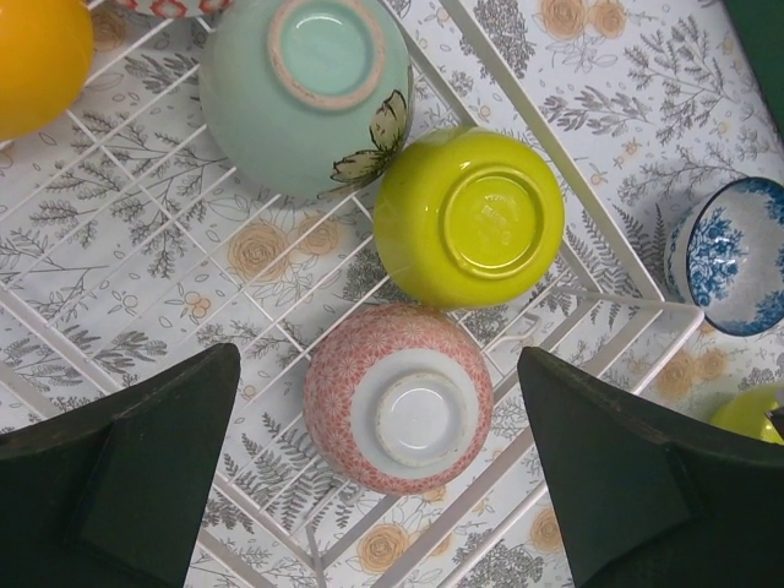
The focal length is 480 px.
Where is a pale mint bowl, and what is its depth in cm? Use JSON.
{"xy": [306, 91], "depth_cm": 21.2}
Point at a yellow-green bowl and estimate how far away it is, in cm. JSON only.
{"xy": [469, 219], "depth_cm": 24.6}
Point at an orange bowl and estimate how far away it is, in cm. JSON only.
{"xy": [44, 33], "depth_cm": 20.8}
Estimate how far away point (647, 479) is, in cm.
7.9
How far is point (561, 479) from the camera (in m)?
0.12
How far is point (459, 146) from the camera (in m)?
0.25
